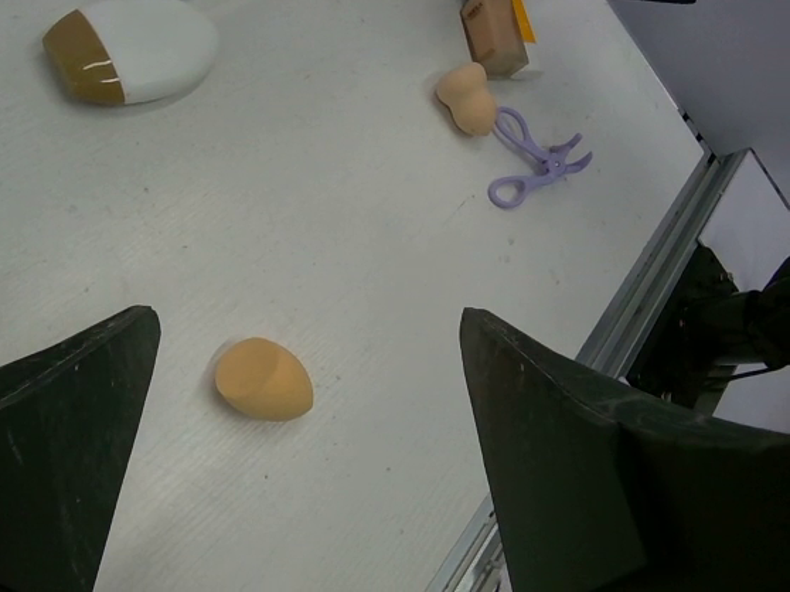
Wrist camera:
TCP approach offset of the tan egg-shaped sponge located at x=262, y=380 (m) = 0.05
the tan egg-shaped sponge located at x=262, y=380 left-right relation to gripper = left
